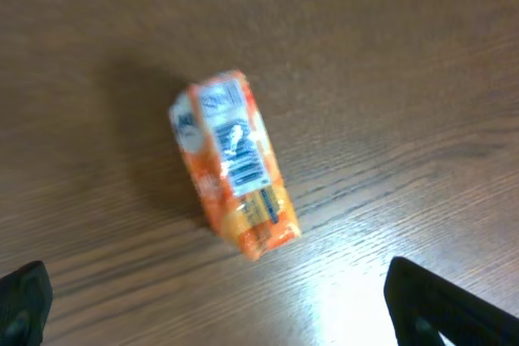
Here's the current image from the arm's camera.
jaw alignment to the barcode at x=248, y=177: 1.2cm right and 0.7cm up
end effector to the barcode at x=248, y=177 axial: 4.5cm
fingertips to the small crinkled packet at x=213, y=113: 6.2cm
